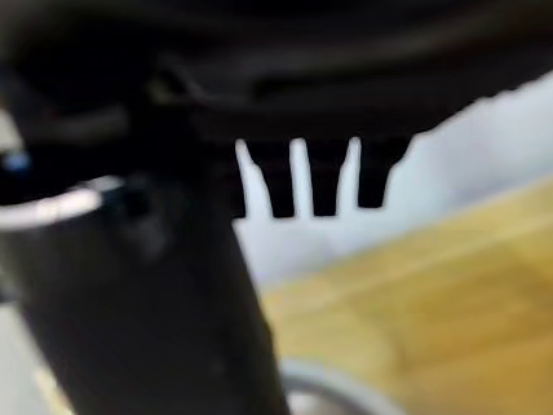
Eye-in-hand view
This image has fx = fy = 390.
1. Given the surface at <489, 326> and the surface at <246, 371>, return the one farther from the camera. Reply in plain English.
Farther: the surface at <489, 326>
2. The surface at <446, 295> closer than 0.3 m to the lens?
yes
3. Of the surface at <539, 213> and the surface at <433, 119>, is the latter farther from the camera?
no
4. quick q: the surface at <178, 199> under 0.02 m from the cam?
no
